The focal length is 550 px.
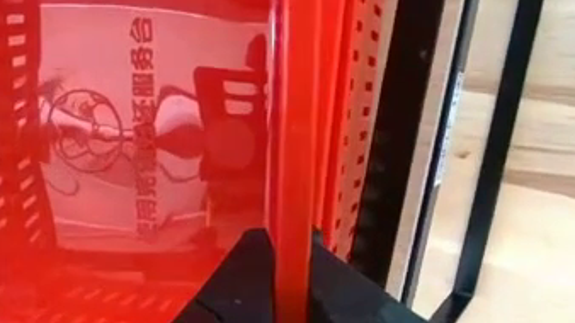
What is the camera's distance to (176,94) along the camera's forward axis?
0.608 ft

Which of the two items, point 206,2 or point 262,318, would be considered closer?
point 262,318

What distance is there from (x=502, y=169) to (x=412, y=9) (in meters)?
0.188

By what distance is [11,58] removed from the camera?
190 millimetres

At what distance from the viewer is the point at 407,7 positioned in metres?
0.136

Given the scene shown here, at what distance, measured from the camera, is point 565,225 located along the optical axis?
29.1cm

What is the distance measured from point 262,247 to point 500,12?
0.803 ft

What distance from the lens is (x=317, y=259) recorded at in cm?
9.3

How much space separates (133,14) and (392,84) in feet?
0.308

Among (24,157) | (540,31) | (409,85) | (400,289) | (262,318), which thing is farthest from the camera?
(540,31)

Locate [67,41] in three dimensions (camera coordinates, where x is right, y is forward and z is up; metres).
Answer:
(-0.078, 0.187, 0.042)

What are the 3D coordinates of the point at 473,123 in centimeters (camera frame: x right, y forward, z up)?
(9.7, 30.4, 2.0)

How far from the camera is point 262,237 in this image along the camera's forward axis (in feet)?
0.332

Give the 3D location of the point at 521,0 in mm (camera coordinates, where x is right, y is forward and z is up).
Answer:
(115, 289, 80)

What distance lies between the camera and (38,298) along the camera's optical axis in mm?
204

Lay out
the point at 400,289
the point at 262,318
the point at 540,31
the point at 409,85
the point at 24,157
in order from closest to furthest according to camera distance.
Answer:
the point at 262,318 < the point at 409,85 < the point at 400,289 < the point at 24,157 < the point at 540,31

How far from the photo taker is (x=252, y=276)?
83 millimetres

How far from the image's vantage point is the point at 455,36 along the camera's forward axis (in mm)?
164

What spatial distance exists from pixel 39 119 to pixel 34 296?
69 millimetres

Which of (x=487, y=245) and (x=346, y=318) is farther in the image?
(x=487, y=245)

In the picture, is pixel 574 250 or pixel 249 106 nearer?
pixel 249 106

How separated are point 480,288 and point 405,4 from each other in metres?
0.218

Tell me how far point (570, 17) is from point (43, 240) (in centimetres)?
26.2
